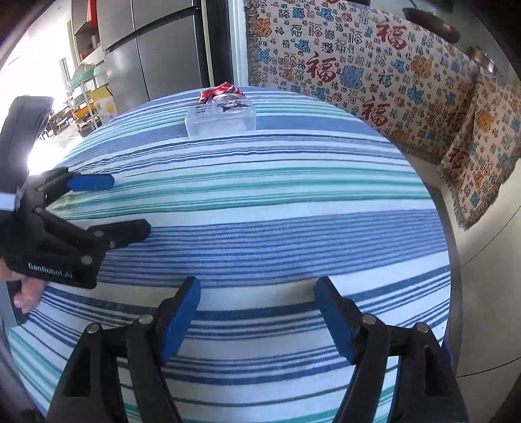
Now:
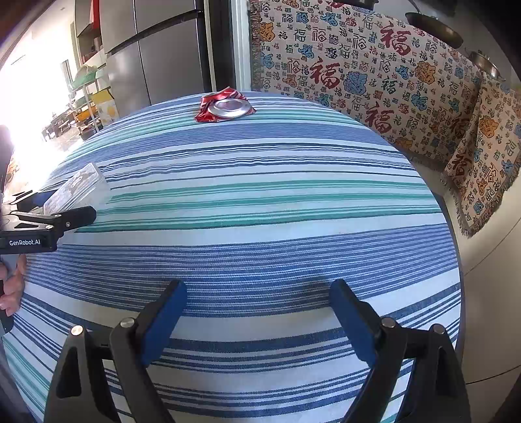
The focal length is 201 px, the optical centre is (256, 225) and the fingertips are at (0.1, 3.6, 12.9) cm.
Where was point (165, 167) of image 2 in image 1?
[166, 158]
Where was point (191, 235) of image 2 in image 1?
[190, 216]
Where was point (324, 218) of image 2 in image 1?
[314, 200]
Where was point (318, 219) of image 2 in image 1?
[308, 201]
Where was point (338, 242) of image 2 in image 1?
[326, 222]
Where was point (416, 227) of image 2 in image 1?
[404, 211]
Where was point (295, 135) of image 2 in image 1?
[289, 127]
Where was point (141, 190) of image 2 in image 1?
[144, 178]
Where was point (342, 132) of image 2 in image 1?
[335, 124]
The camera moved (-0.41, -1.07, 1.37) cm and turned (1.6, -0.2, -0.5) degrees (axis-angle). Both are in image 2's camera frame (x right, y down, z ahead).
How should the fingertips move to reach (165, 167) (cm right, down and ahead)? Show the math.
Same point in image 1: (166, 158)
Lens distortion: too large to triangulate
Estimated depth ≈ 20.2 cm
Right of the camera ≈ -10.2 cm
Down from the camera ≈ -6.4 cm
Offset = (right, down, depth) - fingertips = (-10.2, -6.4, 20.2) - (0.1, 3.6, 12.9) = (-10.3, -10.0, 7.3) cm
Between the fingers? no
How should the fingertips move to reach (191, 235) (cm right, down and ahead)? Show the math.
Same point in image 1: (190, 216)
Lens distortion: small
Corrected for the turn = (190, 216) rotated by (-1.6, 0.2, 0.5) degrees = (191, 221)
Shift in y = 221 - 235 = -14 px
Pixels from centre = 221 - 225 = -4 px
Depth = (focal length · move down - pixels from centre · move ahead) / shift = (201 · (-1.07) - (-4) · 1.37) / (-14) = (-215.07 - (-5.48)) / (-14) = -209.59 / (-14) = 15.0 cm
Right of the camera ≈ -5.0 cm
Down from the camera ≈ 0.8 cm
Offset = (right, down, depth) - fingertips = (-5.0, 0.8, 15.0) - (0.1, 3.6, 12.9) = (-5.1, -2.8, 2.1) cm
Between the fingers? no
